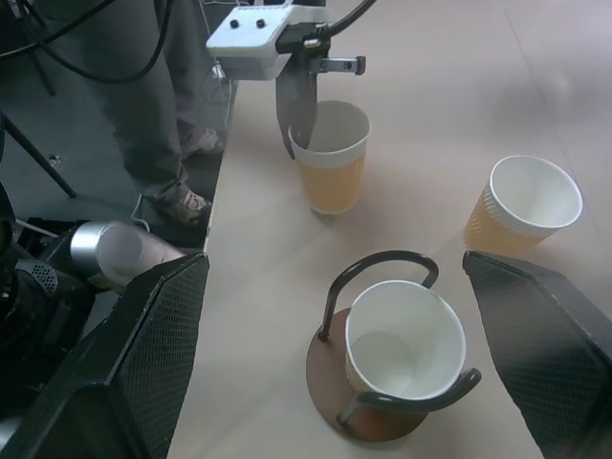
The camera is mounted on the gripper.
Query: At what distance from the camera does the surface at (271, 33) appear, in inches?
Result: 9in
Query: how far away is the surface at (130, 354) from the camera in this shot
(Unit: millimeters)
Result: 61mm
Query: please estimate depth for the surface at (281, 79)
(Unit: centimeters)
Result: 29cm
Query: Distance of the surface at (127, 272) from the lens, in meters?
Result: 0.40m
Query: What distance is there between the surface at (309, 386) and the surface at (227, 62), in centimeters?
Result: 24cm
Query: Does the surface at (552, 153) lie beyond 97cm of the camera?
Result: No
